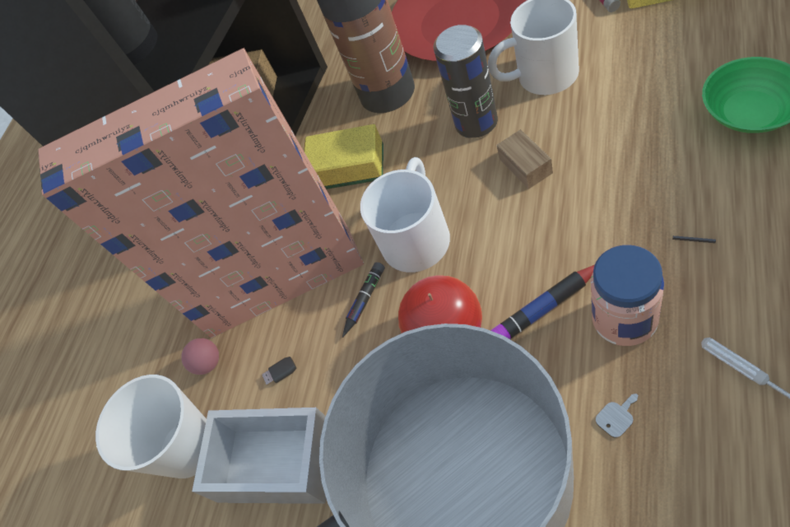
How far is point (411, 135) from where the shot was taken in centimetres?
85.5

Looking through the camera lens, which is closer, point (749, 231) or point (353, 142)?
point (749, 231)

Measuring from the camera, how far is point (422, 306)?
64.1cm

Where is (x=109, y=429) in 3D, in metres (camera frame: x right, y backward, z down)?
(-0.277, -0.660, 0.161)

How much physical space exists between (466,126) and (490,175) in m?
0.067

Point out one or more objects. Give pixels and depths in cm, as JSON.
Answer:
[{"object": "sponge", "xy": [346, 156], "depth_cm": 81.3}]

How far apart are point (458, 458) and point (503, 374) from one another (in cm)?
8.8

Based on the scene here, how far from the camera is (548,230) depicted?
0.734 m

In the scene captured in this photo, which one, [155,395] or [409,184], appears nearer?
[155,395]

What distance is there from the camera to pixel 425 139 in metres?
0.845

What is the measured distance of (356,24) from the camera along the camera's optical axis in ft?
2.512

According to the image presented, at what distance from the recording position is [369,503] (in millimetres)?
632

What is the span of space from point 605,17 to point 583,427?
0.536 metres

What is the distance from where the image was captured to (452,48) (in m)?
0.720

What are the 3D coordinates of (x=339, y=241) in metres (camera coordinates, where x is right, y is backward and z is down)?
(-0.059, -0.726, -0.023)

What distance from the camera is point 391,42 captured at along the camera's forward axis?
0.809m

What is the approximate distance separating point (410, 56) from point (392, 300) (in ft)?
1.225

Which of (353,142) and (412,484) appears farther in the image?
(353,142)
